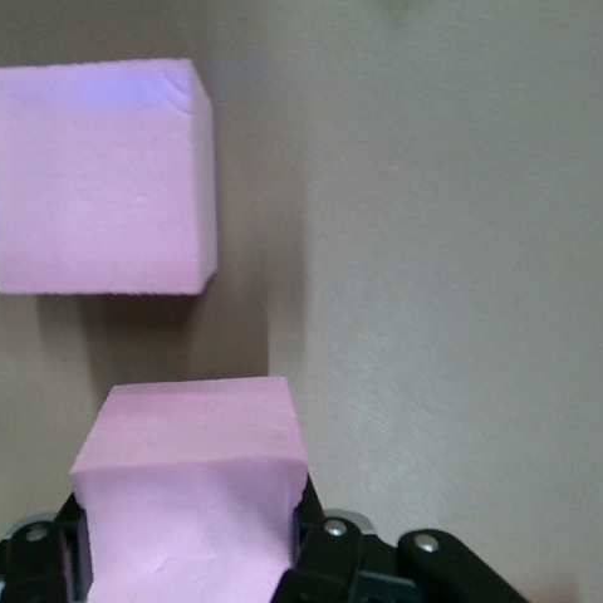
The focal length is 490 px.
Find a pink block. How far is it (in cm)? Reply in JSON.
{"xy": [97, 150], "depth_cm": 13.2}
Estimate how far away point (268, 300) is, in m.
0.198
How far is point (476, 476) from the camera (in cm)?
20.6
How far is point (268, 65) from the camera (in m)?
0.181
